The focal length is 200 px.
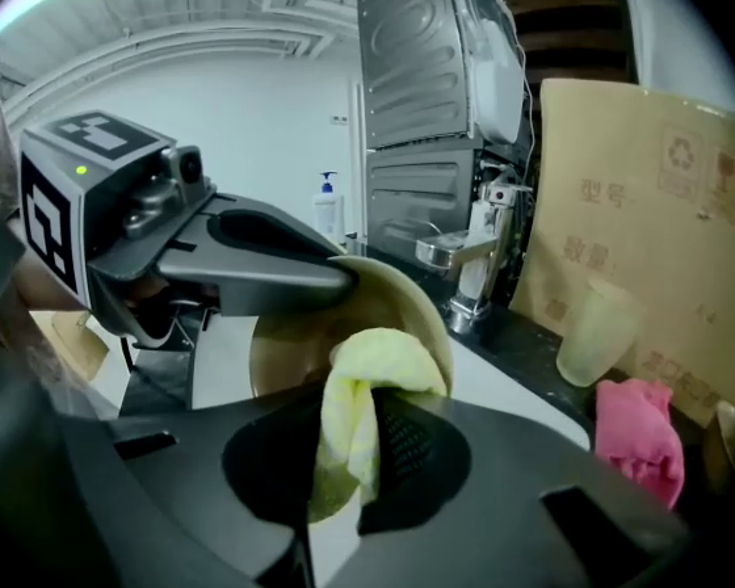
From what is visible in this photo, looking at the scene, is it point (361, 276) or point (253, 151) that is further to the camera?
point (253, 151)

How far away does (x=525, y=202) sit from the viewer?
652mm

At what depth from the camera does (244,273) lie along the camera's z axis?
75mm

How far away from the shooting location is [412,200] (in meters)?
0.644

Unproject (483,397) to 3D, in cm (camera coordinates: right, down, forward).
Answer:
(11.5, 10.1, 17.2)

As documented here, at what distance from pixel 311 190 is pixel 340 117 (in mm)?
914

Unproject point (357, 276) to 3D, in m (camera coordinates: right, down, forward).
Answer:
(-0.006, -0.010, 0.116)

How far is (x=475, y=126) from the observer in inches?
15.98

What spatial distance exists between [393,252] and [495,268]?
614 millimetres

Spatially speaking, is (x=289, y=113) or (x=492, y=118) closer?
(x=492, y=118)

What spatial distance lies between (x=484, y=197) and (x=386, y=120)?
0.648 metres

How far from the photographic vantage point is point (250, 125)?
4.260 feet

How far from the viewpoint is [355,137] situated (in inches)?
74.45

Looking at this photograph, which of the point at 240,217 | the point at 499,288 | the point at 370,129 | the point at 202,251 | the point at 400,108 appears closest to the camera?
the point at 202,251

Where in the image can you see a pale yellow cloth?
(356, 395)

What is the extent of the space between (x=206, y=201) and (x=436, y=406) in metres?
0.163

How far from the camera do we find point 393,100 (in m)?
0.515

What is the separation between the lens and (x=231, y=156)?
135.1cm

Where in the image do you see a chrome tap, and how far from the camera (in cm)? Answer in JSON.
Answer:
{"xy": [473, 257], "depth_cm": 18.1}

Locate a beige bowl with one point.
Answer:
(389, 306)
